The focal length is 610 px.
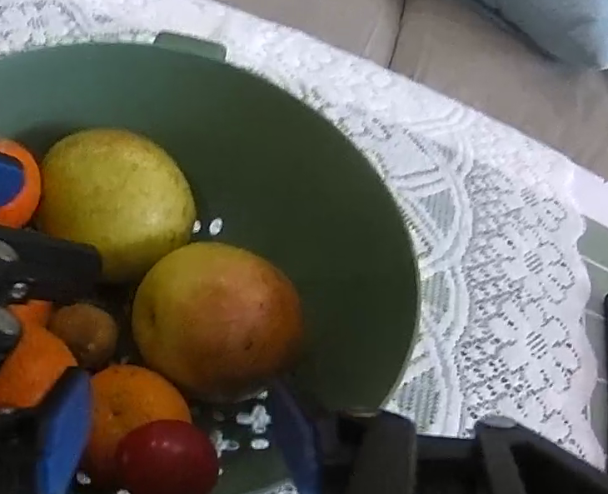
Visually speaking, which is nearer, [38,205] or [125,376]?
[125,376]

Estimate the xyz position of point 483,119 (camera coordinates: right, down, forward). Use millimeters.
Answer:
(144, -98, 473)

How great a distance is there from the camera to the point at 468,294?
34.3 cm

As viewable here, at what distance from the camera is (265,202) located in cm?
27.9

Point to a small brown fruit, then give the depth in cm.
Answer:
[87, 331], 21.2 cm

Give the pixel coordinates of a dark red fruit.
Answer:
(167, 460)

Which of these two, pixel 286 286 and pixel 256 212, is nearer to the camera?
pixel 286 286

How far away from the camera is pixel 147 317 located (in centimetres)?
22.1

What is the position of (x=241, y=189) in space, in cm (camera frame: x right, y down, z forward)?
(-2.8, -2.6, 28.3)

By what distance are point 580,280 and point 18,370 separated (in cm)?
34.6

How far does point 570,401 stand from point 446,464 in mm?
266

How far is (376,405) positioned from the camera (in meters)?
0.182

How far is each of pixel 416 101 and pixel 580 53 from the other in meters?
0.204

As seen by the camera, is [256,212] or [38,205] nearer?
[38,205]

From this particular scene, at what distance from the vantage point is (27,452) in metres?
0.082

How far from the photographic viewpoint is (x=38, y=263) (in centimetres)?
14.2

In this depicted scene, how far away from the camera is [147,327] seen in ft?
0.722

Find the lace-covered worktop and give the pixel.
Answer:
[483, 190]

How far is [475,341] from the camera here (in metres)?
0.323

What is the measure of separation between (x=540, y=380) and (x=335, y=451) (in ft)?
0.851
